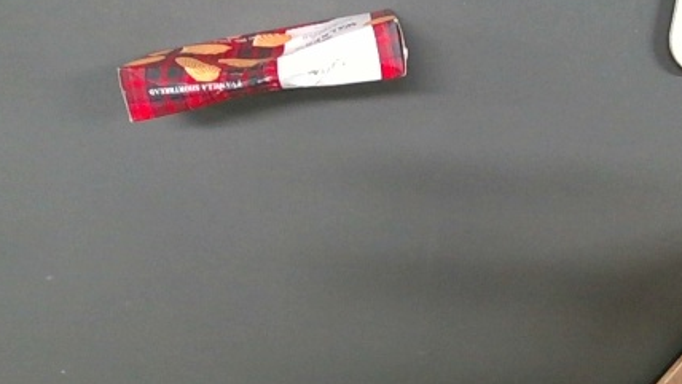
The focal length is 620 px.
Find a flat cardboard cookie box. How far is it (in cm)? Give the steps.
Pixel: (263, 66)
Edges: (121, 89), (404, 42)
Span in the image = √((404 - 121)² + (89 - 42)²) = 287 px
Physical span ≈ 21.0 cm
Distance = focal length · physical span / span in the image = 620 · 21.0 / 287 = 45.4 cm
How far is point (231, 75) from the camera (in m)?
0.447
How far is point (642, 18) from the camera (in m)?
0.526
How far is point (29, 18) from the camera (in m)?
0.545
